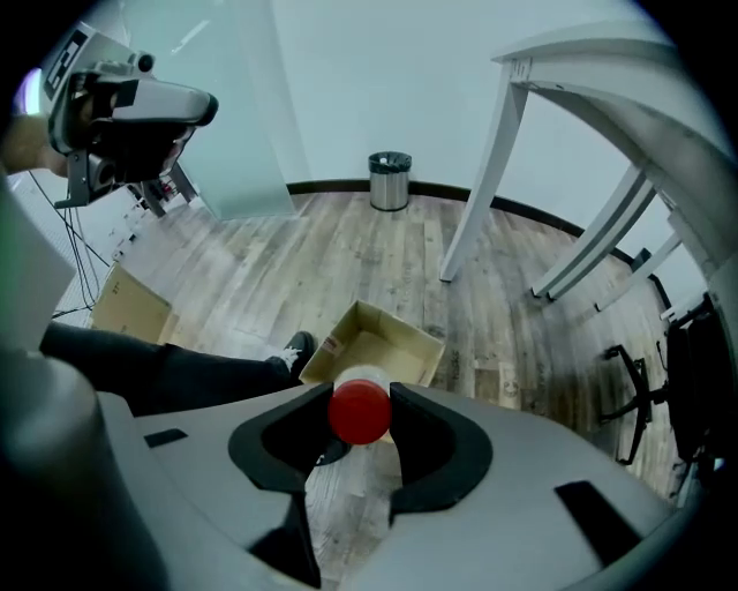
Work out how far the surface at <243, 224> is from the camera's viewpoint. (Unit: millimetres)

I'd say 1090mm.

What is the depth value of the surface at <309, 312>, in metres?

Around 0.691m.

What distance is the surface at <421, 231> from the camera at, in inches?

Roughly 34.8in from the viewpoint.

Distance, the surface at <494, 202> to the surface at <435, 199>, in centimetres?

Somewhere around 42.5cm.

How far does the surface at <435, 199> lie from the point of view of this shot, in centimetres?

104.5cm.

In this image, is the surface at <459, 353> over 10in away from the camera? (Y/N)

Y

